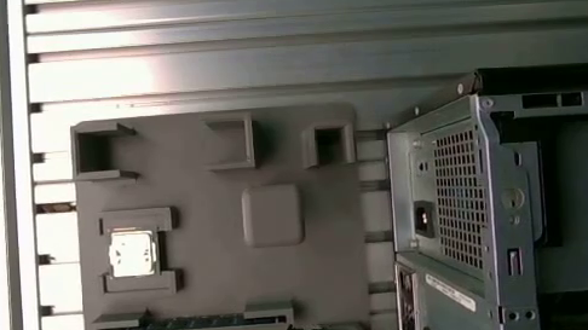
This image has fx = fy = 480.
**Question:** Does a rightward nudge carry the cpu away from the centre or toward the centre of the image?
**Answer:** toward the centre

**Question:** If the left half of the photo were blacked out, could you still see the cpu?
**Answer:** no

